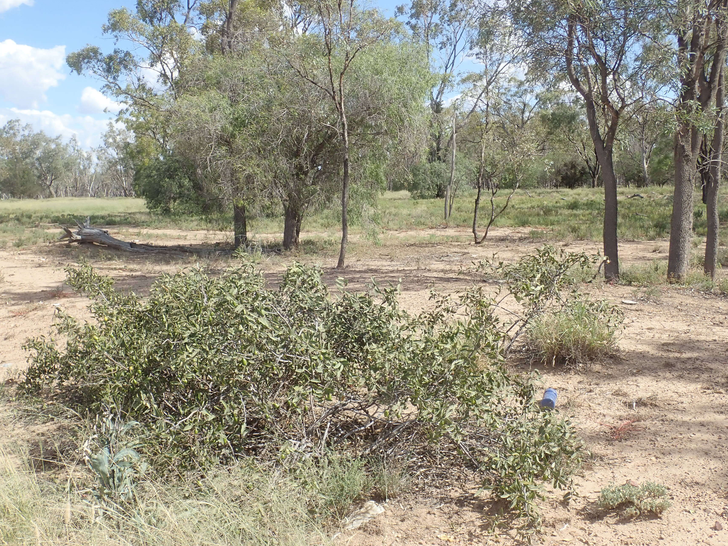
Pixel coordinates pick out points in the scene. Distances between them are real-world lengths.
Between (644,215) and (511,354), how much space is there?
20029 millimetres

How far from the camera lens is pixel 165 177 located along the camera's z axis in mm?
21888

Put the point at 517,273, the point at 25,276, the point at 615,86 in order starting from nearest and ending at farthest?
the point at 517,273
the point at 615,86
the point at 25,276

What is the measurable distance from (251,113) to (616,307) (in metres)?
10.0

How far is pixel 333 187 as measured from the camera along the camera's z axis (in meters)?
15.1

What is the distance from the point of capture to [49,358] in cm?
490

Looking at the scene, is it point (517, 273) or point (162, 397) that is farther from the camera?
point (517, 273)

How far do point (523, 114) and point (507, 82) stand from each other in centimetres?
2240

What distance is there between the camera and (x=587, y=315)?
626cm

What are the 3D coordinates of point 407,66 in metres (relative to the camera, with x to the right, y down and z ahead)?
(1.09, -5.12, 14.85)

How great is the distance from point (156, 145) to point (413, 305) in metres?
19.3

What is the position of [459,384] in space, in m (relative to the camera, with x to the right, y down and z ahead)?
(0.61, 0.71, 3.82)

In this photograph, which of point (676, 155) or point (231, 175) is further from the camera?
point (231, 175)

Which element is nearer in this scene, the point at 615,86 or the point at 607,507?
the point at 607,507

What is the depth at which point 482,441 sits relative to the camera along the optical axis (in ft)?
13.5

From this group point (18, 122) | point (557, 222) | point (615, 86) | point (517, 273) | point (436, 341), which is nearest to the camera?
point (436, 341)

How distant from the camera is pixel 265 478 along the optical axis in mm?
3434

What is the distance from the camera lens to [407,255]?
16.0m

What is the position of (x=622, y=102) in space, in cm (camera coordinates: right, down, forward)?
(440, -290, 1026)

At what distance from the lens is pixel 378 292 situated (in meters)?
4.35

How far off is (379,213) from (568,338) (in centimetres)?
1047

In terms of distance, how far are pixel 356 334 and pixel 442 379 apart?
27.2 inches

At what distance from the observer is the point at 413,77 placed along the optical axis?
14.7 meters
